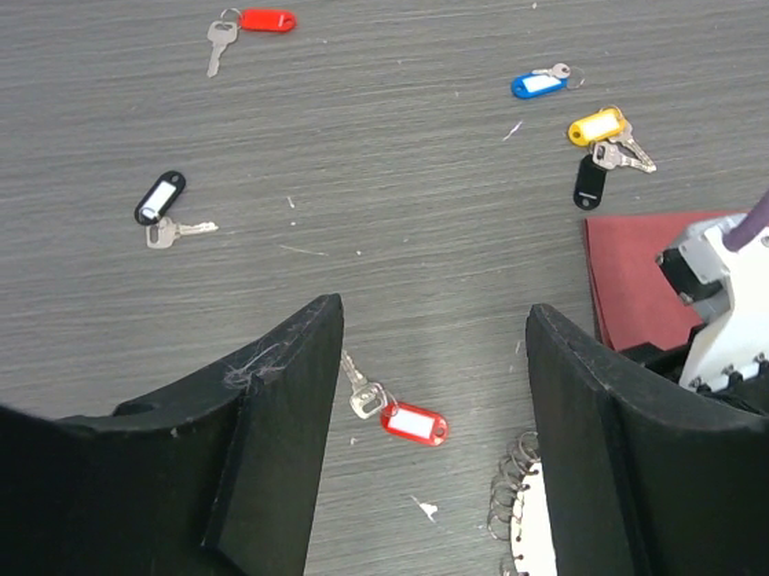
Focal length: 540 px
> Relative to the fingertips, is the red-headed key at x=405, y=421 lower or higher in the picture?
Lower
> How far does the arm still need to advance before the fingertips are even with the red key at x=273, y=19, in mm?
354
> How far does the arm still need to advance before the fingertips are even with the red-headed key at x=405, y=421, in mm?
64
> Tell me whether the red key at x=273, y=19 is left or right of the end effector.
left
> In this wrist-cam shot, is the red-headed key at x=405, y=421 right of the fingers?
No
